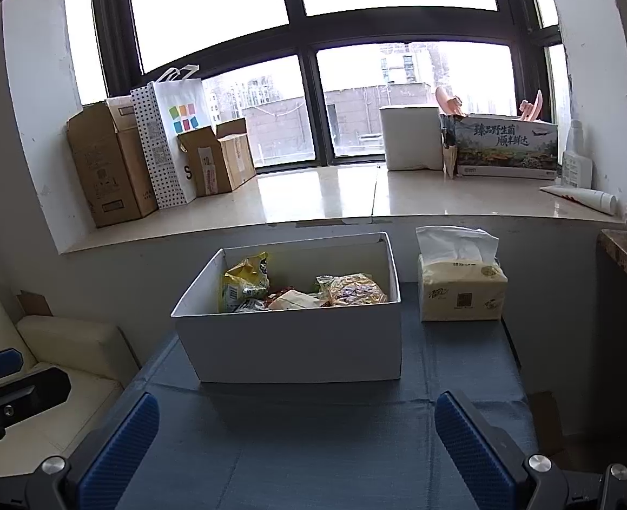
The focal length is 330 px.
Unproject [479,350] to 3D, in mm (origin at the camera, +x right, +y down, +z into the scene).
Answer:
(236, 127, 416)

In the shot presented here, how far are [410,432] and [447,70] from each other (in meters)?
1.050

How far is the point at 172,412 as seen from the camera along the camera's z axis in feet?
1.273

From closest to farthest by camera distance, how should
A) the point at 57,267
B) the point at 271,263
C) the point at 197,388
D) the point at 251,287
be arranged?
the point at 197,388 < the point at 251,287 < the point at 271,263 < the point at 57,267

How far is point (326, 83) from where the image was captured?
101.2cm

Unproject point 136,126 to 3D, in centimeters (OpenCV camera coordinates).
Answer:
(-52.4, -40.9, 85.8)

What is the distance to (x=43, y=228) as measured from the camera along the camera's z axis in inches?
30.51

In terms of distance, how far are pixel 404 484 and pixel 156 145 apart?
3.261ft

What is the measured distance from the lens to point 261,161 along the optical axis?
1179 mm

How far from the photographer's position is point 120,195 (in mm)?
885

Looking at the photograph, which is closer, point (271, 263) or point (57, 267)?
point (271, 263)

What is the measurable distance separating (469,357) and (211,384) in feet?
1.205

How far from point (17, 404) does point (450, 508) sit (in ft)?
1.126

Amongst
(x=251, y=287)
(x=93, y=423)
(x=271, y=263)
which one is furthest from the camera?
(x=93, y=423)

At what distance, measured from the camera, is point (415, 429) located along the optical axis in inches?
12.71

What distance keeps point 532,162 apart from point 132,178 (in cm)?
111.1

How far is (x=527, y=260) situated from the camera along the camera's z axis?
1.769 feet

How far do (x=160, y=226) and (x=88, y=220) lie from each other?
402mm

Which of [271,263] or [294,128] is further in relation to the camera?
[294,128]

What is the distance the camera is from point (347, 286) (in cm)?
46.3

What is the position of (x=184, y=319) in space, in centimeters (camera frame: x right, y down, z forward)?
(-16.1, 7.8, 39.0)

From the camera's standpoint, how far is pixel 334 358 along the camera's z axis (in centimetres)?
39.2

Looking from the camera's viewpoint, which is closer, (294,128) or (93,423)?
(93,423)
